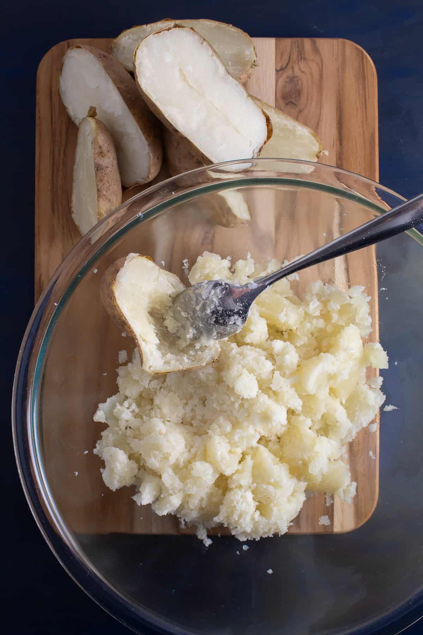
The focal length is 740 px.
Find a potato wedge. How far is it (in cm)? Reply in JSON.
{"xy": [198, 96], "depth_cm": 51.1}
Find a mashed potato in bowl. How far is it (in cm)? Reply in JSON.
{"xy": [249, 412], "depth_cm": 49.3}
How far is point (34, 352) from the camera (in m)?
0.514
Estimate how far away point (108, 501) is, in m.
0.536
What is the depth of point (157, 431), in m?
0.492
